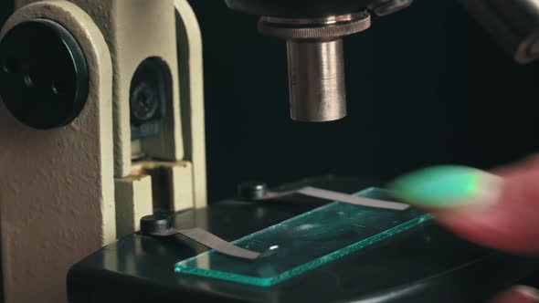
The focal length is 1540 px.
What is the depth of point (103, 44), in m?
0.376
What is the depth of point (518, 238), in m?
0.316
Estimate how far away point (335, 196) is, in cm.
40.1
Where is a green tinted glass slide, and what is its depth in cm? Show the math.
Location: (306, 243)
Edge pixels: (178, 272), (428, 215)
Size in the image = sqrt((428 - 178)^2 + (272 - 215)^2) = 256 px
Real size: about 6.0 cm
Distance from the camera = focal length * real size / size in the image = 1540 * 6.0 / 256 = 36.1 cm
